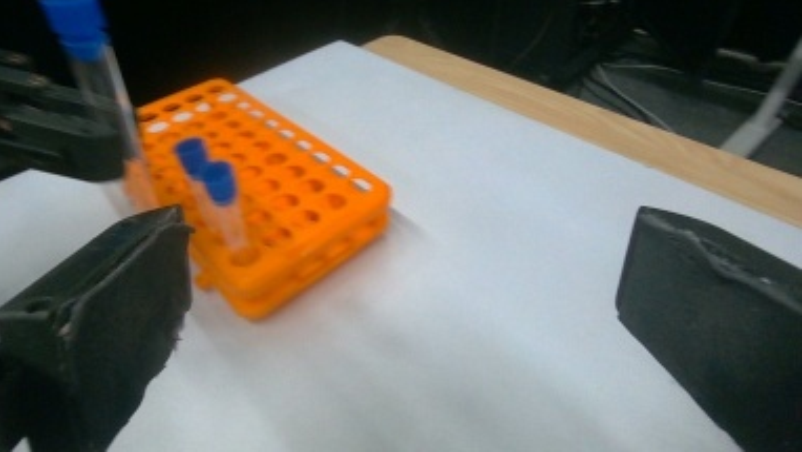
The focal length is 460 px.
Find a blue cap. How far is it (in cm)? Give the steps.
Location: (70, 5)
Edge pixels: (57, 32), (101, 12)
Apparent size = √((101 − 57)² + (32 − 12)²) = 48 px
Physical size ≈ 1.5 cm
Distance = focal length × physical size ÷ apparent size = 460 × 1.5 ÷ 48 = 14.4 cm
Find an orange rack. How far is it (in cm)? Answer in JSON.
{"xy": [315, 200], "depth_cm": 30.1}
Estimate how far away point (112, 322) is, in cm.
6.4
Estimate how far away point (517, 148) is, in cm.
40.7
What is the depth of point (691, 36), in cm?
145.4
